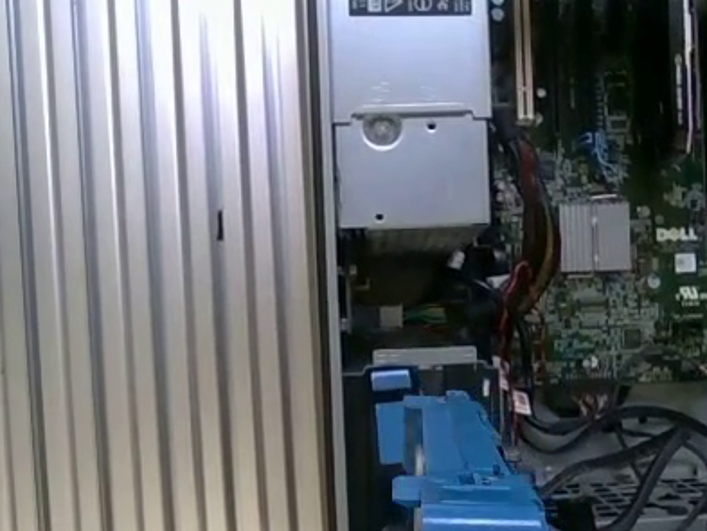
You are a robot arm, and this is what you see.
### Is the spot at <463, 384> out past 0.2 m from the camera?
Yep

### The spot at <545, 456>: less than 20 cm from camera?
Nope

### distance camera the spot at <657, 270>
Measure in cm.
43.6 cm

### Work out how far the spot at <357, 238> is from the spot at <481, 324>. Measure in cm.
11.0 cm

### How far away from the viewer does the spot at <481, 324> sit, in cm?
38.1 cm

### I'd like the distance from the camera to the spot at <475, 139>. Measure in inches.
11.7 in

